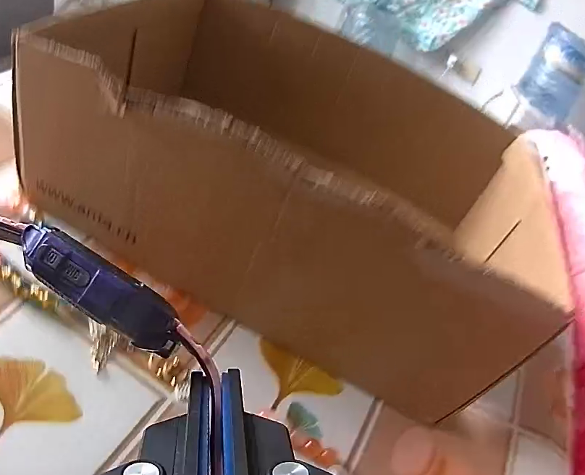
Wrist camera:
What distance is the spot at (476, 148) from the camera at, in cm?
about 35.2 cm
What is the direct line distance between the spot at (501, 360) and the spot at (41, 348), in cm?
about 22.4 cm
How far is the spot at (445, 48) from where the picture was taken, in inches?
about 68.3 in
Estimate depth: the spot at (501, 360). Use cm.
about 18.8 cm
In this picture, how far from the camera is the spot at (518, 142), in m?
about 0.329 m
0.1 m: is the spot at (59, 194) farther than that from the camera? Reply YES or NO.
YES
